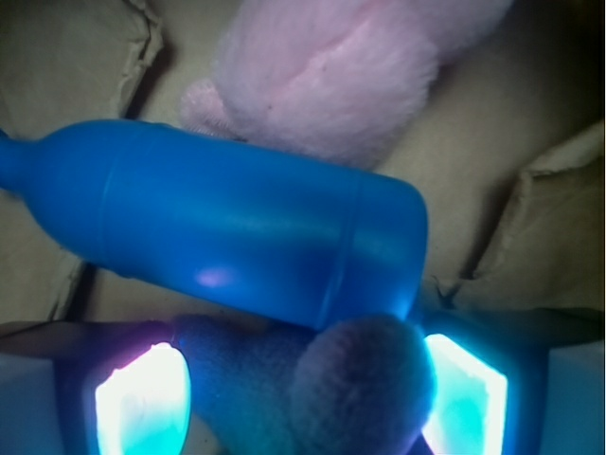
Question: Please determine whether the spot at pixel (338, 247) is closer to the camera than the spot at pixel (58, 311).
Answer: yes

Question: Looking at this photo, what's the depth of the spot at pixel (477, 65)?
Answer: about 8.5 centimetres

Question: What distance separates the spot at pixel (26, 249) from the camera?
Answer: about 9.5 centimetres

Question: Give the 3D distance separating the spot at pixel (444, 282) and the spot at pixel (75, 94).
Answer: about 12.5 centimetres

Question: So how far is the spot at pixel (477, 65) from the spot at pixel (26, 249)?
Answer: about 14.9 centimetres

